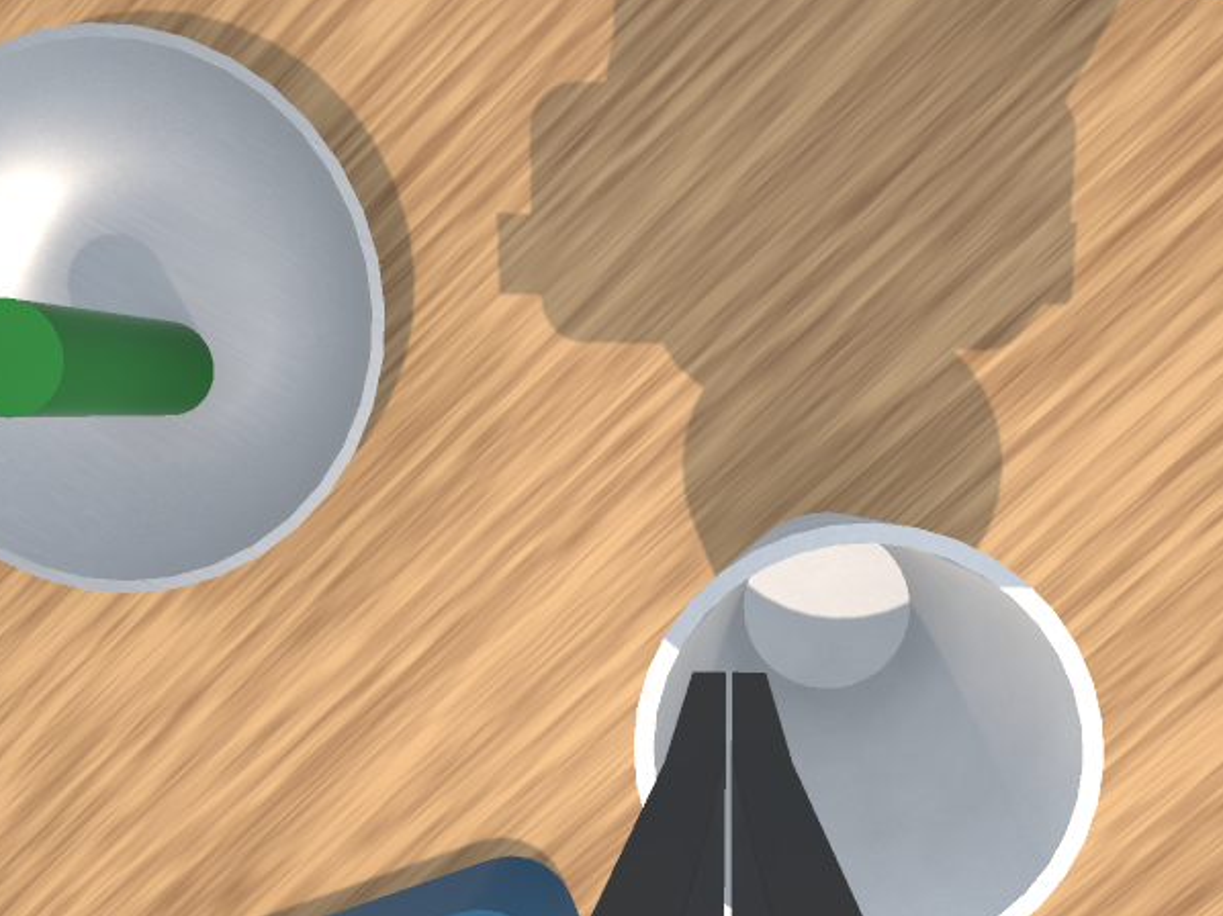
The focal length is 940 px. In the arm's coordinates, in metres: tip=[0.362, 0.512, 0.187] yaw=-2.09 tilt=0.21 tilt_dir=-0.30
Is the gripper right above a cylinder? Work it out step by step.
Cylinder: at (91, 362)
Where the gripper would land: (751, 569)
Error right in the picture: about -0.143 m
Error up in the picture: about 0.048 m
Picture right, in the arm's axes = (cos(yaw), sin(yaw)) = (cos(-2.09), sin(-2.09)) = (-0.496, -0.868)
Picture up, in the arm's axes = (-sin(yaw), cos(yaw)) = (0.868, -0.496)
Move = error right * picture right + error up * picture up = -0.143 * (-0.496, -0.868) + 0.048 * (0.868, -0.496) = (0.113, 0.100) m
Target = tip + move = (0.362, 0.512) + (0.113, 0.100) = (0.475, 0.612) m
Distance to move = sqrt(0.113^2 + 0.100^2) = 0.151 m
Lined up (within 0.02 m)? 0.151 >= 0.02, so no
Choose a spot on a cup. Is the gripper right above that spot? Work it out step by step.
Cup: at (902, 720)
Where the gripper would land: (751, 569)
Error right in the picture: about 0.036 m
Error up in the picture: about -0.030 m
Picture right, in the arm's axes = (cos(yaw), sin(yaw)) = (cos(-2.09), sin(-2.09)) = (-0.496, -0.868)
Picture up, in the arm's axes = (-sin(yaw), cos(yaw)) = (0.868, -0.496)
Move = error right * picture right + error up * picture up = 0.036 * (-0.496, -0.868) + (-0.030) * (0.868, -0.496) = (-0.044, -0.016) m
Target = tip + move = (0.362, 0.512) + (-0.044, -0.016) = (0.318, 0.496) m
Distance to move = sqrt((-0.044)^2 + (-0.016)^2) = 0.047 m
Lined up (within 0.02 m)? 0.047 >= 0.02, so no
